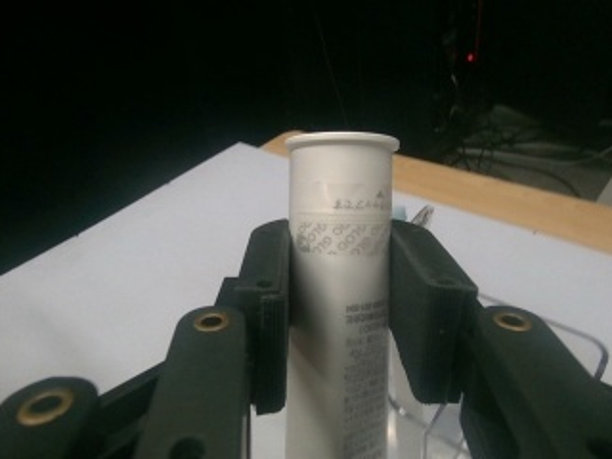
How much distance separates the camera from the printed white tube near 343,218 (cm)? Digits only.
8.2
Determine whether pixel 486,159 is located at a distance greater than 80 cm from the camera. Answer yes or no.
yes
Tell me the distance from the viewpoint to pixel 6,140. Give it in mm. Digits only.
853
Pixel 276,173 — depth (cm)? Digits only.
51.2
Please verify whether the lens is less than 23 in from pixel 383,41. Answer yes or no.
no
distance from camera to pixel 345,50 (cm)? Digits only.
139.8
